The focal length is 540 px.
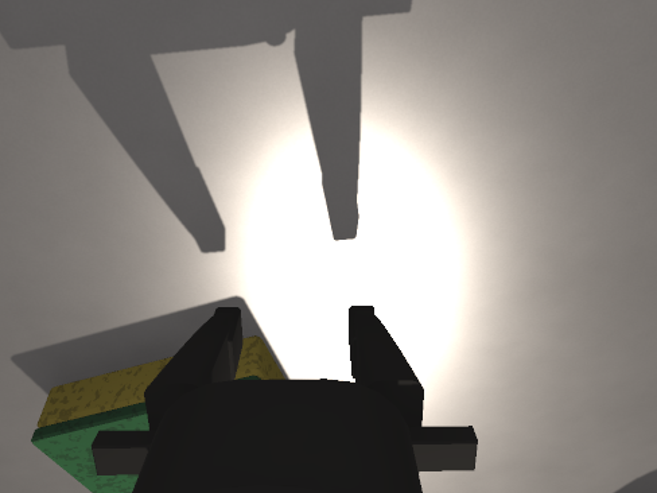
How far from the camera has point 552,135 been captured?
0.17 m

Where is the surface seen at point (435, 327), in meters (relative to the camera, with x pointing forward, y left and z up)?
(0.233, -0.045, -0.034)

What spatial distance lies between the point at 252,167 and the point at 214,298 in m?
0.06

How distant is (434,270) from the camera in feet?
0.69

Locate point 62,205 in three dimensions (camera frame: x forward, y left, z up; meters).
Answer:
(0.179, 0.089, 0.014)

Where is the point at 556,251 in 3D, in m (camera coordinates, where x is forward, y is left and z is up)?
(0.209, -0.087, -0.002)

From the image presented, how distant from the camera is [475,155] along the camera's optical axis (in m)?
0.18

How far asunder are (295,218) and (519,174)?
0.08 m

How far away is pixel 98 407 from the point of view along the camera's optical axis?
0.22m

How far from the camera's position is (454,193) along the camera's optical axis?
187 mm

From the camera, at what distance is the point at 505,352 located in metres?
0.25

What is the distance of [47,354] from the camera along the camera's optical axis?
8.91 inches

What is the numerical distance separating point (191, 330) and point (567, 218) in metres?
0.15

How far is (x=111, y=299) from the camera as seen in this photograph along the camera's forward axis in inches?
8.21

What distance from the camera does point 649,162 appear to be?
185 mm
